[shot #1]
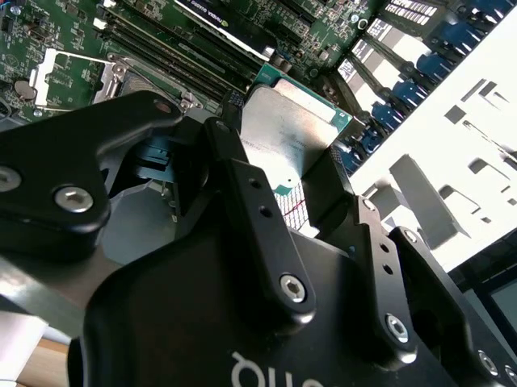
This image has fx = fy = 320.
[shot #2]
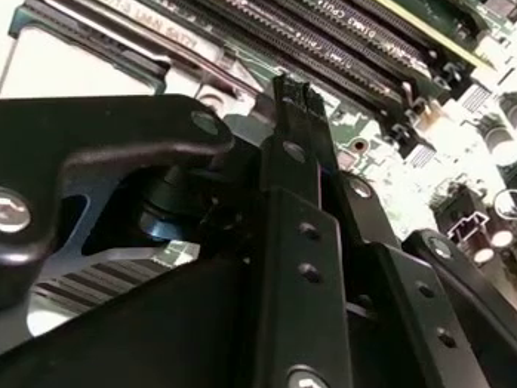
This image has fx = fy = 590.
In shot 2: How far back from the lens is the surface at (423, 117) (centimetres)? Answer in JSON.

{"value_cm": 15.6}

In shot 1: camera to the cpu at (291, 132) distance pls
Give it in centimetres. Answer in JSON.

{"value_cm": 14.7}

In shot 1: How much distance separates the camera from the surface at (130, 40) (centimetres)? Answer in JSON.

{"value_cm": 30.1}

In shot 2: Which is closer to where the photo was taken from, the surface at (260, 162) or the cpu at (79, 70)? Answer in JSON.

{"value": "surface at (260, 162)"}

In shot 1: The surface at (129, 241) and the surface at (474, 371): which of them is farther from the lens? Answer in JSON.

{"value": "surface at (129, 241)"}

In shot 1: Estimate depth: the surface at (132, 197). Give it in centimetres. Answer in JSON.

{"value_cm": 37.3}

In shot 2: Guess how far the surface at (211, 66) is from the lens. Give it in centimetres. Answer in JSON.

{"value_cm": 16.3}

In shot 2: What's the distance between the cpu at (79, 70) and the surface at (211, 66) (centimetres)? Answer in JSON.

{"value_cm": 3.6}

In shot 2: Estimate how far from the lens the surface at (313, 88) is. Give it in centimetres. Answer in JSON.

{"value_cm": 16.9}

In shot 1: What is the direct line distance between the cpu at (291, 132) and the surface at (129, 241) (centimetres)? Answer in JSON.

{"value_cm": 24.6}

